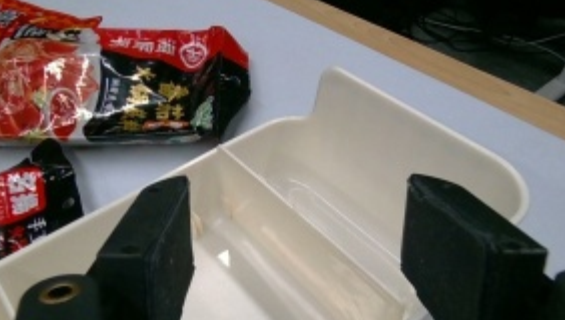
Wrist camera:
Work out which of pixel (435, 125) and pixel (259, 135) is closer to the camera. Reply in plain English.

The nearer one is pixel (435, 125).

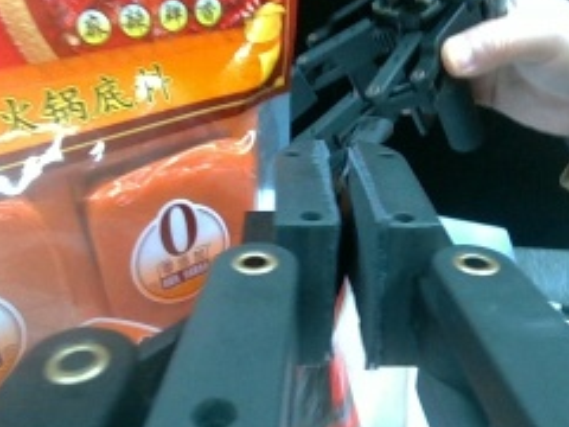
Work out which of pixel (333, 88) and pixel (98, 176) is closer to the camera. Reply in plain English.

The nearer one is pixel (98, 176).

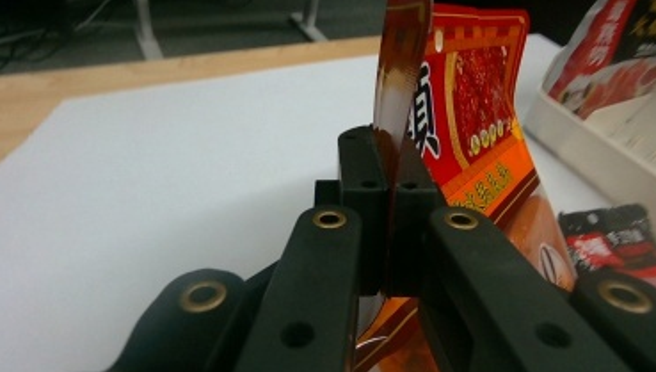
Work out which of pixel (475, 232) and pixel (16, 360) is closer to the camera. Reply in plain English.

The nearer one is pixel (475, 232).

